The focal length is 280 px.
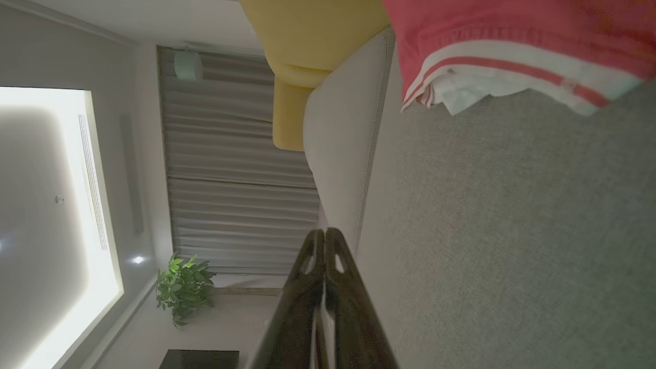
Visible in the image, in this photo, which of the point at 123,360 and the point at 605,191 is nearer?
the point at 605,191

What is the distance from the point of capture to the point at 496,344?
147mm

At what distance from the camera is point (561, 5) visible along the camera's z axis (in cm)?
10.3

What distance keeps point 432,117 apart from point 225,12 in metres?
1.935

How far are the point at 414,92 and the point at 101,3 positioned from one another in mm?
2385

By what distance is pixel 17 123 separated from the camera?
199.1 centimetres

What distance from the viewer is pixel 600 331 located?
0.103 meters

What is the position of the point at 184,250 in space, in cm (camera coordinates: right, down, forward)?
(-203.4, 93.4, 386.9)

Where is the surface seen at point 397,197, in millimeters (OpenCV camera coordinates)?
(72, 14, 295)

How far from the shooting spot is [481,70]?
137 millimetres

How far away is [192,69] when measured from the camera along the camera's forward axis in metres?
2.994

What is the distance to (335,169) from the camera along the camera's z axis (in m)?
0.766

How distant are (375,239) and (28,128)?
2980 millimetres

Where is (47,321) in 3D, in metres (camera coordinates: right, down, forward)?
(-2.425, 1.165, 2.168)

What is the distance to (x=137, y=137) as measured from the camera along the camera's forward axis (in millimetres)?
3376

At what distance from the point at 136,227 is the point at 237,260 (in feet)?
4.434

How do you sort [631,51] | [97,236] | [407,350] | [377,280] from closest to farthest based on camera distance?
1. [631,51]
2. [407,350]
3. [377,280]
4. [97,236]

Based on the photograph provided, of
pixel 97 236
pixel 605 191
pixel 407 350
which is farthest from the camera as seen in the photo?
pixel 97 236

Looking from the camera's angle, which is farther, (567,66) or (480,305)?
(480,305)

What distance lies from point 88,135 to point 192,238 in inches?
70.02

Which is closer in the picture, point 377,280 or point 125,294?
point 377,280

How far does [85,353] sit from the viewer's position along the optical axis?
234.8cm

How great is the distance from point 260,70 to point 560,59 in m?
3.681
